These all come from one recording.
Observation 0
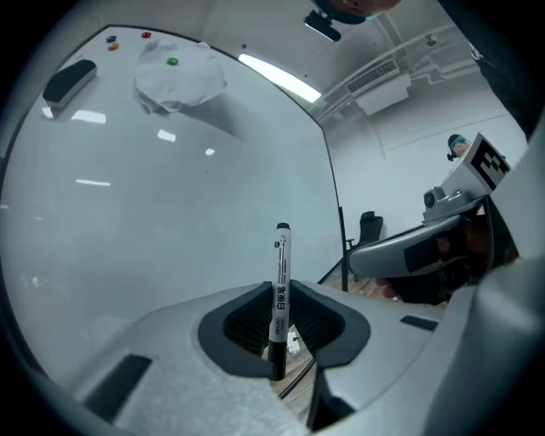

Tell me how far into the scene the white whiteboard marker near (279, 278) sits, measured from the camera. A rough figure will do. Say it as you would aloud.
One hundred fifteen millimetres
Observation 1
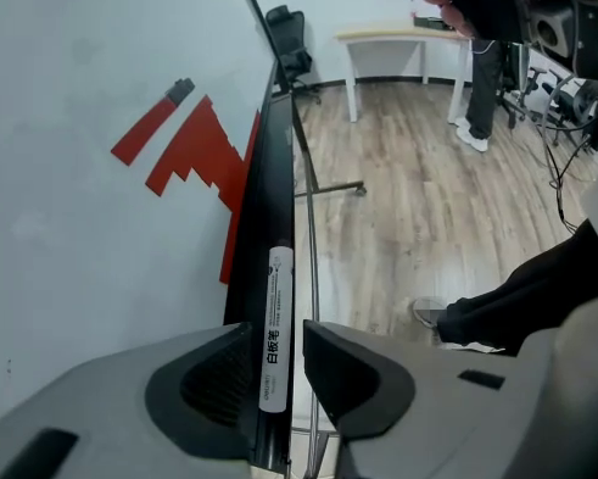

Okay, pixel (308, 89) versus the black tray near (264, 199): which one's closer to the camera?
The black tray near (264, 199)
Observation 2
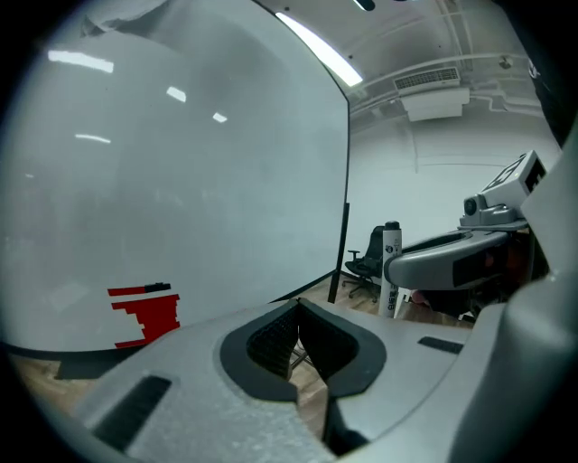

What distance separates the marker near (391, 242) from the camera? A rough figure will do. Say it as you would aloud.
One hundred seven millimetres
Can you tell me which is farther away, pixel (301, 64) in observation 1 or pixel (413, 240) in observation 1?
Pixel (301, 64) in observation 1
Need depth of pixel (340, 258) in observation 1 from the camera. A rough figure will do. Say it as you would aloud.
One thousand forty-seven millimetres
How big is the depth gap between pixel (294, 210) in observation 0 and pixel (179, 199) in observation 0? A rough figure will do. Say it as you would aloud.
Two hundred thirty-one millimetres
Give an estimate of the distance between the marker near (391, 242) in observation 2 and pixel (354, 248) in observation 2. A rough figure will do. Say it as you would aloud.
Two thousand six hundred five millimetres
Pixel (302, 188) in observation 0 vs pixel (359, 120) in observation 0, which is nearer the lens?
Pixel (302, 188) in observation 0
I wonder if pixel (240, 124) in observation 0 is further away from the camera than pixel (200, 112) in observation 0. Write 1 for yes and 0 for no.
1
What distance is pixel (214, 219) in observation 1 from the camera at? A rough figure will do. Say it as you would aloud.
One hundred twenty-five millimetres
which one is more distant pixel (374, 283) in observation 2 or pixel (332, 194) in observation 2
Pixel (374, 283) in observation 2
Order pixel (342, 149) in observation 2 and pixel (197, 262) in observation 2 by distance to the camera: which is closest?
Pixel (197, 262) in observation 2
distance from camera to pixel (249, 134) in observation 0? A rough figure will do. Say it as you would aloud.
Three hundred ten millimetres
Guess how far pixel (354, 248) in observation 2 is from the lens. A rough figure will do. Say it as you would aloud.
Two thousand four hundred fifty-six millimetres
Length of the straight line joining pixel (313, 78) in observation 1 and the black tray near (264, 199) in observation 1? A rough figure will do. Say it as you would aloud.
Two thousand seven hundred ninety millimetres
